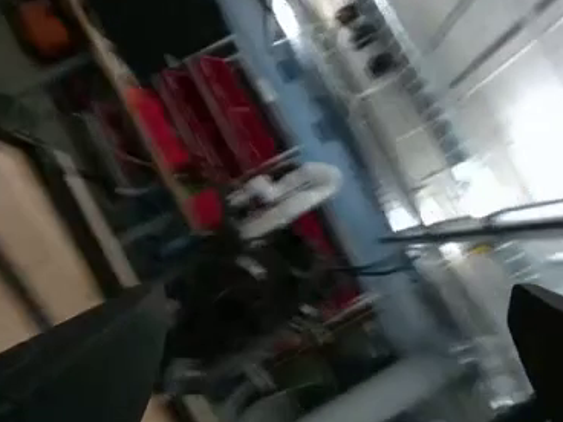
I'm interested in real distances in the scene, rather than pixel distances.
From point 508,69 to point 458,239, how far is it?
1.217 m

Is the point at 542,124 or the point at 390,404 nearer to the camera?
the point at 542,124

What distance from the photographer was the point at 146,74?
424.9cm

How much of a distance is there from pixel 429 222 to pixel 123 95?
289.0cm

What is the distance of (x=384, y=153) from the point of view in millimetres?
4922

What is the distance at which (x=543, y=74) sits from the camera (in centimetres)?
298.6

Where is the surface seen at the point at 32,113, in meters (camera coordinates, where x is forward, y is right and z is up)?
(3.664, -1.798, 0.703)

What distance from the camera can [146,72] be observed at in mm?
4245

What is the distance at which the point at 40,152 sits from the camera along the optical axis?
0.769m

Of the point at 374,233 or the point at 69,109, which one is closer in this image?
the point at 69,109

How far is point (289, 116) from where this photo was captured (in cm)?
515.1

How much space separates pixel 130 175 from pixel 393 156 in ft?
8.004

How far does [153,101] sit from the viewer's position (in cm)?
334.3

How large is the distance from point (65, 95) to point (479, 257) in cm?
379.0

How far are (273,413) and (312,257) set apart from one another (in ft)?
13.740

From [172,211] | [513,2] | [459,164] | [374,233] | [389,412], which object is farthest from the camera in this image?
[374,233]

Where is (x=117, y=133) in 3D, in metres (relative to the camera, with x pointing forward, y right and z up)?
(3.745, -1.219, 0.573)

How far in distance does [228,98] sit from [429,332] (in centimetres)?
295.8

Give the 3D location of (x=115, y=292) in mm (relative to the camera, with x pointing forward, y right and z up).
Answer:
(761, -252, -125)

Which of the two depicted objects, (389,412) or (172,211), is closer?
(172,211)

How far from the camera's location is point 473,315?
451.6 centimetres

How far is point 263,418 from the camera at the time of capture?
4.178 meters

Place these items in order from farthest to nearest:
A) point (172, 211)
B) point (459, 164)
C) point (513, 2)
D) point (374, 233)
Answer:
point (374, 233) → point (459, 164) → point (172, 211) → point (513, 2)
